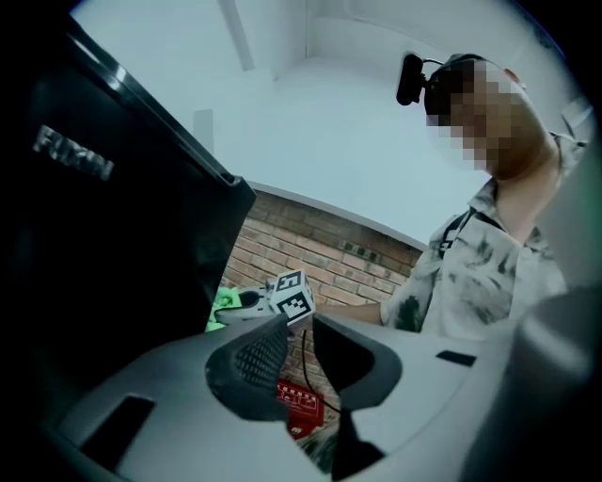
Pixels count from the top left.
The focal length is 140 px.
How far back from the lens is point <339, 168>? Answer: 59.4 centimetres.
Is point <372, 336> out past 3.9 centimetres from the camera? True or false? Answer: True.
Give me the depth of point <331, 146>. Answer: 58.7 centimetres.
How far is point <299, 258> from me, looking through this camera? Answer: 67.7 centimetres.
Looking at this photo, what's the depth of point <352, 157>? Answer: 58.7 centimetres.
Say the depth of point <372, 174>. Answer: 58.8 centimetres.
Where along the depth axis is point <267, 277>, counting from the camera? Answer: 66.8 centimetres.
